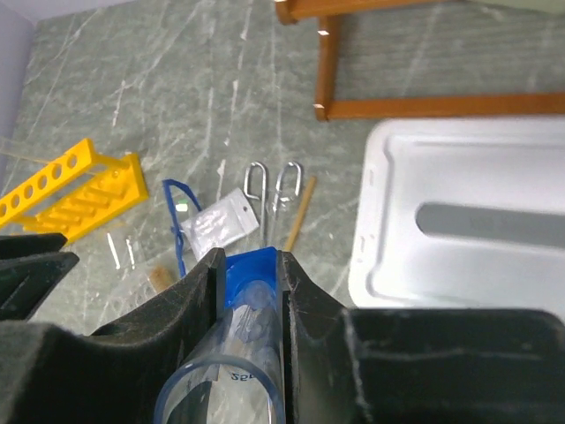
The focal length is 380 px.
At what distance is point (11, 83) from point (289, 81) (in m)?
0.610

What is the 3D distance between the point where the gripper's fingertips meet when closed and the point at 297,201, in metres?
0.322

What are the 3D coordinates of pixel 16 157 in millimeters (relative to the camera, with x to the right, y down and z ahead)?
(-514, -105, 712)

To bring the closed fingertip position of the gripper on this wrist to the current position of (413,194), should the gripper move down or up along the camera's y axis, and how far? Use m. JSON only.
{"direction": "up", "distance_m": 0.036}

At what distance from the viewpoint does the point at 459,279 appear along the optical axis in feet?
1.222

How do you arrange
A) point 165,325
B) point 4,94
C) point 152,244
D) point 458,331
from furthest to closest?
point 4,94 > point 152,244 > point 165,325 > point 458,331

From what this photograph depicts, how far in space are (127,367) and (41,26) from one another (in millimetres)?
917

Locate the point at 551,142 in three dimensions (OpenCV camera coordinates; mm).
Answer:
(248, -64, 360)

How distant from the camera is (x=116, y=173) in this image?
0.576m

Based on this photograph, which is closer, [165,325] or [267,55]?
[165,325]

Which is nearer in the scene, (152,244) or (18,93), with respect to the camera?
(152,244)

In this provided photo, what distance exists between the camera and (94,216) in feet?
1.919

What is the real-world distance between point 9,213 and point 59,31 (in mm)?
386

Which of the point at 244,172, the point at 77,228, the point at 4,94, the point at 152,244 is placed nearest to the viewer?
the point at 244,172

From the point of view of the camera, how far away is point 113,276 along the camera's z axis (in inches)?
22.43

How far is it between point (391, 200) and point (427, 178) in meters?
0.042

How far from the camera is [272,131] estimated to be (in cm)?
49.5

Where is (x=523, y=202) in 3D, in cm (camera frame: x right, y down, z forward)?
(22.3, -0.9, 36.1)

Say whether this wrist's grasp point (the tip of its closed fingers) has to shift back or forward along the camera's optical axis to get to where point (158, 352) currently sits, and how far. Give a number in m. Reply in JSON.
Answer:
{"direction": "back", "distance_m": 0.097}

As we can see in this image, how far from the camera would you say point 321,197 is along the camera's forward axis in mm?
456

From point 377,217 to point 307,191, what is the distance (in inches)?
3.59

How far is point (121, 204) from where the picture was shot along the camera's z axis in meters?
0.564

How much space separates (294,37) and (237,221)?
252 mm

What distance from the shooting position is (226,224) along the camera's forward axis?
0.499m

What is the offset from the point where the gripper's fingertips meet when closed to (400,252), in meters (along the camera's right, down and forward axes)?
(0.132, 0.023, 0.249)

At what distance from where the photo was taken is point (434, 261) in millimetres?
383

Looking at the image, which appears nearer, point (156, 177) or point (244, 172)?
point (244, 172)
